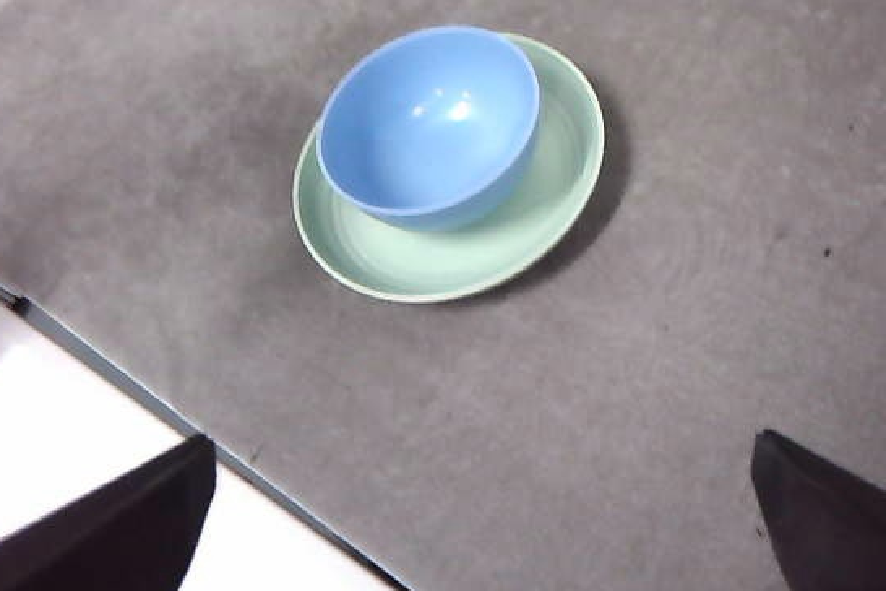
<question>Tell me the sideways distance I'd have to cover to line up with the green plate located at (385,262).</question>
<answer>Approximately 6.1 cm left.</answer>
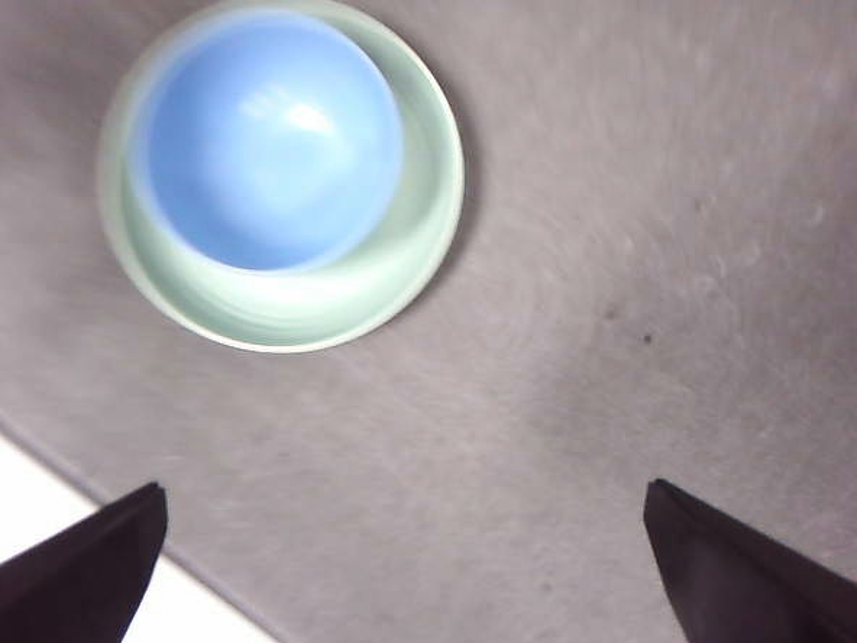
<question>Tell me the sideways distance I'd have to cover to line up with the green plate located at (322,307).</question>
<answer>Approximately 4.8 cm left.</answer>
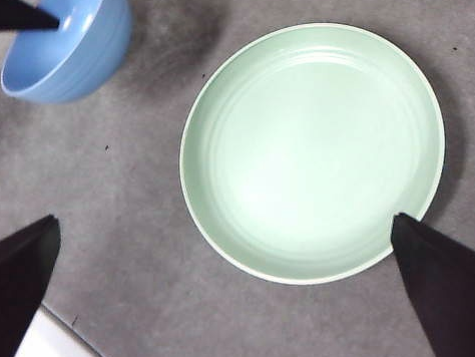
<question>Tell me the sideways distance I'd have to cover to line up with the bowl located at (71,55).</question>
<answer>Approximately 11.1 cm left.</answer>
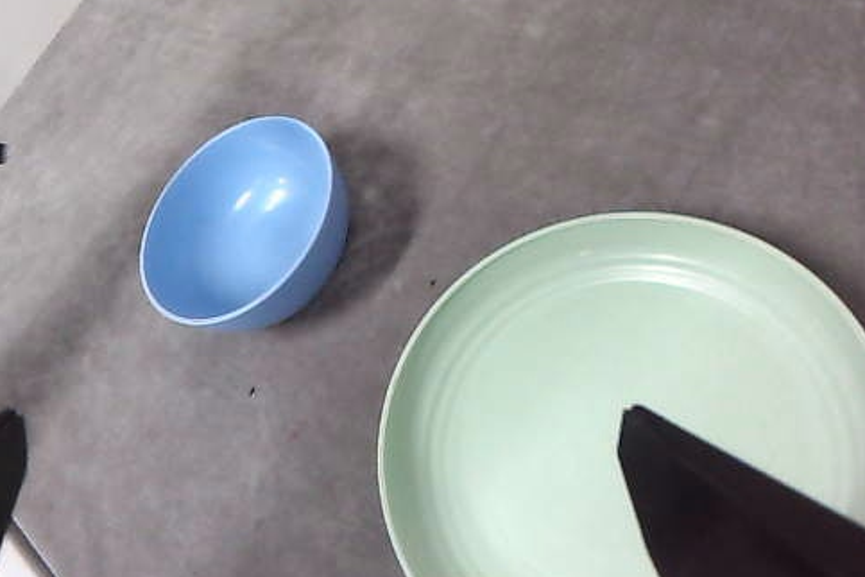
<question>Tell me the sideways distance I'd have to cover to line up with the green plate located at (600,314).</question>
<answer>Approximately 12.6 cm right.</answer>
